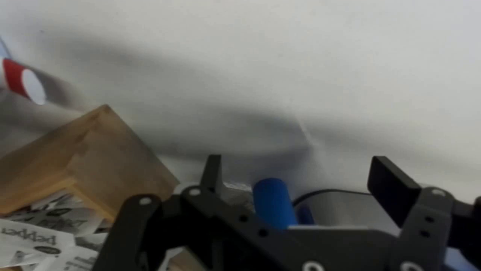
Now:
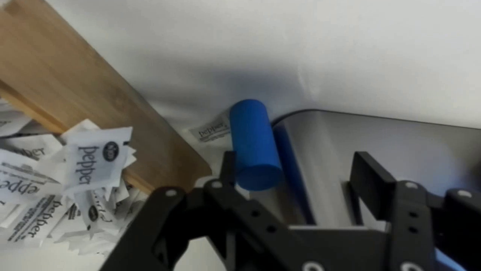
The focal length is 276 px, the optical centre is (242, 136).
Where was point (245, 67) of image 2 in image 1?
[272, 155]
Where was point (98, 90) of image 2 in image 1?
[149, 180]
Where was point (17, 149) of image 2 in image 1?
[87, 241]
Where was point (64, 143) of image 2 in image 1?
hidden
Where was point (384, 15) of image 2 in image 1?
[392, 116]
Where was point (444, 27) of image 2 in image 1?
[445, 124]
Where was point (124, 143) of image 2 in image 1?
hidden
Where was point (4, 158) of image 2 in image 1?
[76, 250]
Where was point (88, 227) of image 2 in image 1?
out of view
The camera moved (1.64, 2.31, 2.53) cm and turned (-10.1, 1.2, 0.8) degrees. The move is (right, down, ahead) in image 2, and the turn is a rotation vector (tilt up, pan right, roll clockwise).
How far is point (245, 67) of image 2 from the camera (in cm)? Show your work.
In image 1: (272, 155)
Lens distortion: small
Without the rotation = (272, 155) rotated by (10.1, -1.2, -0.8) degrees = (266, 106)
Disparity in y = 106 - 67 = 39 px
Pixels from centre = 106 - 136 = -30 px
Depth = (focal length * move down - pixels from centre * move ahead) / disparity = (276 * 2.31 - (-30) * 2.53) / 39 = (637.56 - (-75.9)) / 39 = 713.46 / 39 = 18.3 cm
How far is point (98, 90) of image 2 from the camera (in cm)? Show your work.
In image 1: (149, 180)
Lens distortion: small
Without the rotation = (149, 180) rotated by (10.1, -1.2, -0.8) degrees = (144, 132)
Disparity in x = 144 - 98 = 46 px
Pixels from centre = 144 - 242 = -98 px
Depth = (focal length * move right - pixels from centre * move ahead) / disparity = (276 * 1.64 - (-98) * 2.53) / 46 = (452.64 - (-247.94)) / 46 = 700.58 / 46 = 15.2 cm
